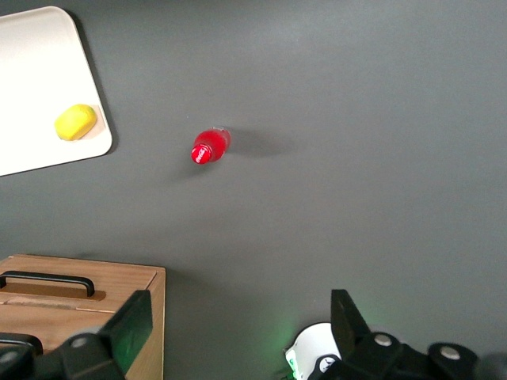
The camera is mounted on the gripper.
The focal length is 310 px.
Operator: Please estimate how far the cap at (201, 152) lies ahead of the gripper tips along its pointing axis. Tell me briefly.
Robot: 29.4 cm ahead.
Operator: The cap at (201, 152) left of the gripper?
Robot: Yes.
